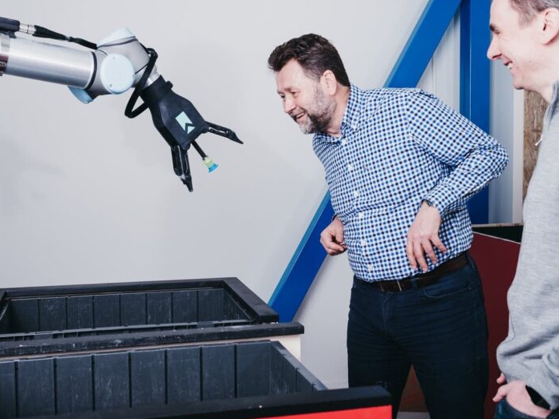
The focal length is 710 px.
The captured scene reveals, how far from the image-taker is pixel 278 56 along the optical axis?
2069 millimetres

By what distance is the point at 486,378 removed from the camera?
1921 millimetres

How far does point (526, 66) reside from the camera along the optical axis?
114 centimetres

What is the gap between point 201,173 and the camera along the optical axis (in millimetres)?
3314

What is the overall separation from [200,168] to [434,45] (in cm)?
126

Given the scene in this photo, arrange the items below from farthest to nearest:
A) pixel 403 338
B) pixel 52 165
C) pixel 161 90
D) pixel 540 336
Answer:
pixel 52 165 > pixel 403 338 > pixel 161 90 > pixel 540 336

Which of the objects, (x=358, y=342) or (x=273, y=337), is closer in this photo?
(x=273, y=337)

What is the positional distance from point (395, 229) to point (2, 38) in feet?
3.62

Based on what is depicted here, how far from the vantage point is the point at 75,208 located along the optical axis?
126 inches

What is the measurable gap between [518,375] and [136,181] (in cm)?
237

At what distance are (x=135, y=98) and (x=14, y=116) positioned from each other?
188 cm

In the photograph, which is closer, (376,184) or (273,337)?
(273,337)

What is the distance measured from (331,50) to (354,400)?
1153 millimetres

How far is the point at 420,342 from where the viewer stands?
6.14 ft

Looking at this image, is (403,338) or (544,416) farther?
(403,338)

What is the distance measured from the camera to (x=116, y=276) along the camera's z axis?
3.28 metres

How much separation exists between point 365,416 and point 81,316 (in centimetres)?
112

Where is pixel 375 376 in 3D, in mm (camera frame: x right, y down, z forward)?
(267, 464, 1996)

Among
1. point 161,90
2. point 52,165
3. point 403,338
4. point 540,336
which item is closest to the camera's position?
point 540,336

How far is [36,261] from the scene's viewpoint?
3190 mm

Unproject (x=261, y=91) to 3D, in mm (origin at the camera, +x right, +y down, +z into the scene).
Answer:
(-84, -561, 3358)

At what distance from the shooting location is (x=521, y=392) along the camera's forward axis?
1.12 meters

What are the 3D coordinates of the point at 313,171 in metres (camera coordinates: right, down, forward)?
(0.17, -0.18, 3.44)
